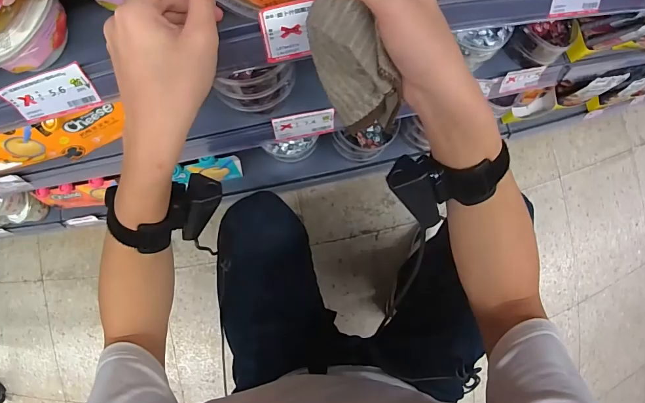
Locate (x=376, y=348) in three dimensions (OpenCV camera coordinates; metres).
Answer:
(0.102, 0.253, 0.663)

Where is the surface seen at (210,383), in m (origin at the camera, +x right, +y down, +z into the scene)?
(-0.267, 0.494, 0.965)

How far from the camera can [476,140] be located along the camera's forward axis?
294 mm

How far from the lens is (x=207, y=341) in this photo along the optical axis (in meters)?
0.980

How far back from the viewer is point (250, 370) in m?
0.630

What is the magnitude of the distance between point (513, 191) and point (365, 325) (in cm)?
74.4

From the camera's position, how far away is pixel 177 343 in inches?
38.06

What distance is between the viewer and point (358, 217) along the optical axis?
3.376 feet

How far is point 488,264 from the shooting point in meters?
0.360

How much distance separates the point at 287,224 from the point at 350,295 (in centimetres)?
35.6

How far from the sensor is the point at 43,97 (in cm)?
31.8

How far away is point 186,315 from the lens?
0.980 m

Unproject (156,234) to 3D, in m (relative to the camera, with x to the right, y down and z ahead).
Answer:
(-0.140, 0.031, 0.322)

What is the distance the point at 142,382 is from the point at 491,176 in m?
0.354

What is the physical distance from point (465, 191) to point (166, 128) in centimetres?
24.4

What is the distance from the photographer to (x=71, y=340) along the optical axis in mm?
947
